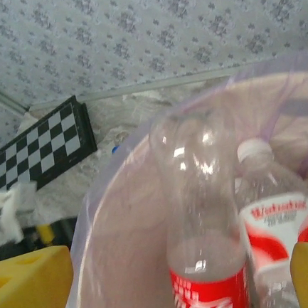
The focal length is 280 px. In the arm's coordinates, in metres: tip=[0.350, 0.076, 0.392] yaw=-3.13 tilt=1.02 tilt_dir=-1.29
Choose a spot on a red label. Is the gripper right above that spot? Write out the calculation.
Red label: at (214, 297)
Going straight down, the gripper lands at: (255, 284)
Offset right in the picture ~ -0.029 m
Offset up in the picture ~ -0.008 m
Picture right, in the arm's axes = (cos(yaw), sin(yaw)) = (cos(-3.13), sin(-3.13)) = (-1.000, -0.012)
Picture up, in the arm's axes = (-sin(yaw), cos(yaw)) = (0.012, -1.000)
Move = offset right * picture right + offset up * picture up = -0.029 * (-1.000, -0.012) + (-0.008) * (0.012, -1.000) = (0.029, 0.008) m
Goal = tip + move = (0.350, 0.076) + (0.029, 0.008) = (0.379, 0.084) m
Distance to move = sqrt(0.029**2 + 0.008**2) = 0.030 m
Lined up (within 0.02 m)? 0.030 >= 0.02, so no
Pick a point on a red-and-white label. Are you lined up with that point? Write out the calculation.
Red-and-white label: at (281, 220)
Going straight down, the gripper lands at: (255, 284)
Offset right in the picture ~ 0.025 m
Offset up in the picture ~ 0.039 m
Picture right, in the arm's axes = (cos(yaw), sin(yaw)) = (cos(-3.13), sin(-3.13)) = (-1.000, -0.012)
Picture up, in the arm's axes = (-sin(yaw), cos(yaw)) = (0.012, -1.000)
Move = offset right * picture right + offset up * picture up = 0.025 * (-1.000, -0.012) + 0.039 * (0.012, -1.000) = (-0.025, -0.039) m
Goal = tip + move = (0.350, 0.076) + (-0.025, -0.039) = (0.325, 0.037) m
Distance to move = sqrt((-0.025)**2 + (-0.039)**2) = 0.046 m
Lined up (within 0.02 m)? 0.046 >= 0.02, so no
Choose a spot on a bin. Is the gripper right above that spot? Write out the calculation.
Bin: at (113, 217)
Going straight down, the gripper lands at: (255, 284)
Offset right in the picture ~ -0.099 m
Offset up in the picture ~ 0.051 m
Picture right, in the arm's axes = (cos(yaw), sin(yaw)) = (cos(-3.13), sin(-3.13)) = (-1.000, -0.012)
Picture up, in the arm's axes = (-sin(yaw), cos(yaw)) = (0.012, -1.000)
Move = offset right * picture right + offset up * picture up = -0.099 * (-1.000, -0.012) + 0.051 * (0.012, -1.000) = (0.100, -0.050) m
Goal = tip + move = (0.350, 0.076) + (0.100, -0.050) = (0.450, 0.026) m
Distance to move = sqrt(0.100**2 + (-0.050)**2) = 0.112 m
Lined up (within 0.02 m)? 0.112 >= 0.02, so no
